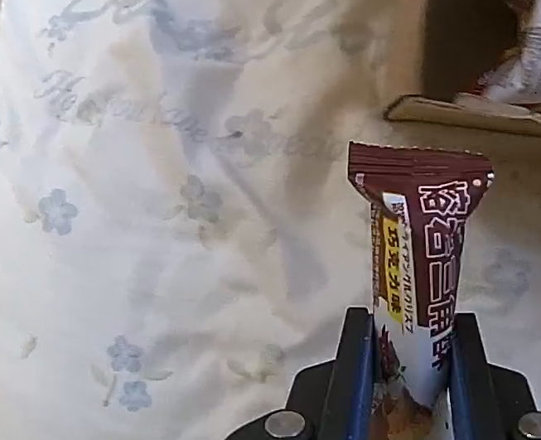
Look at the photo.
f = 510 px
I wonder if the spot at pixel (46, 290) is further away from the camera than the spot at pixel (401, 361). Yes or no?

Yes.

how far is it the spot at pixel (401, 361) to the spot at pixel (104, 384)
[centimetres]

15.5 cm.

Using depth, how far is the spot at pixel (46, 290) from the spot at pixel (198, 266) (centimetres)?

7.8 cm.

